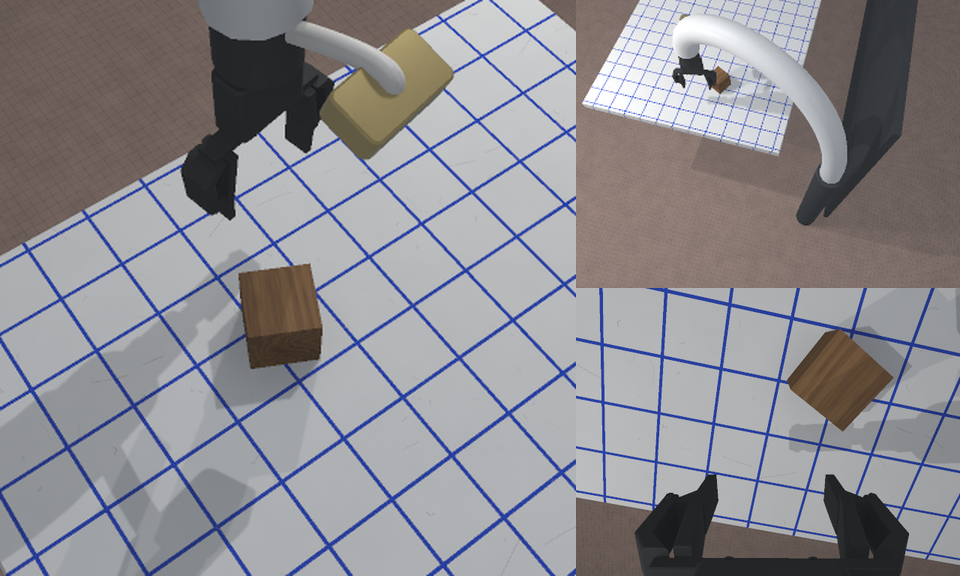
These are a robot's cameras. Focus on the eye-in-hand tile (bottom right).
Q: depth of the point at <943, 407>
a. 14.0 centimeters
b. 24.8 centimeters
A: b
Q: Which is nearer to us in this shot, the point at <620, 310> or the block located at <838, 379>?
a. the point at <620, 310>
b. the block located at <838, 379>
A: b
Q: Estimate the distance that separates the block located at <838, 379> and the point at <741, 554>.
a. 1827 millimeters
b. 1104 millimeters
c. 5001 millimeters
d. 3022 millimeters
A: b
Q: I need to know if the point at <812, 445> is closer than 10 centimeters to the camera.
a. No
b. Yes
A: a
